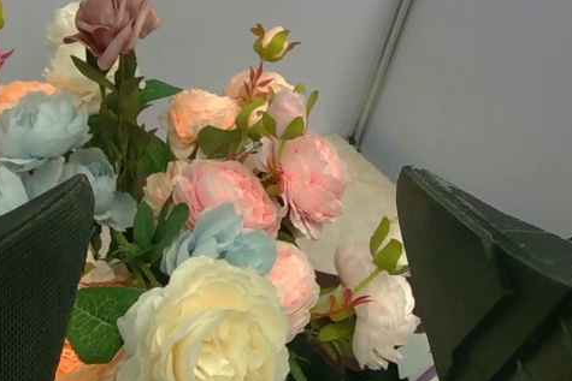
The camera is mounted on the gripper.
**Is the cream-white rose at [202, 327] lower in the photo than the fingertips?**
yes

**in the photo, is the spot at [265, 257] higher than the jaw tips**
no

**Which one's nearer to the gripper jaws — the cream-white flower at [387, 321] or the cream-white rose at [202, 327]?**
the cream-white rose

